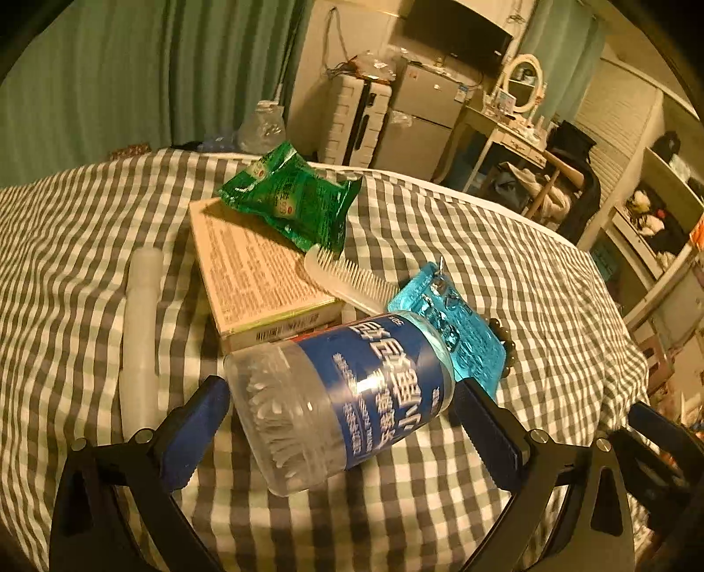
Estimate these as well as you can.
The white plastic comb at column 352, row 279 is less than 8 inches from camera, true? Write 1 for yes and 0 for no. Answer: 1
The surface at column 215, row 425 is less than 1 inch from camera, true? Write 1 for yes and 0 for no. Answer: 0
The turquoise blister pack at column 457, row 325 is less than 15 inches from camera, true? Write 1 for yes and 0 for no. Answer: 1
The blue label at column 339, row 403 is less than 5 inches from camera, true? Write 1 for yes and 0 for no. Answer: 1
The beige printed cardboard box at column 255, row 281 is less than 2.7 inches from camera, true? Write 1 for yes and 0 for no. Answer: 0
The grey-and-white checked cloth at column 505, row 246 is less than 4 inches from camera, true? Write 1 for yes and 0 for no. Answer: 0
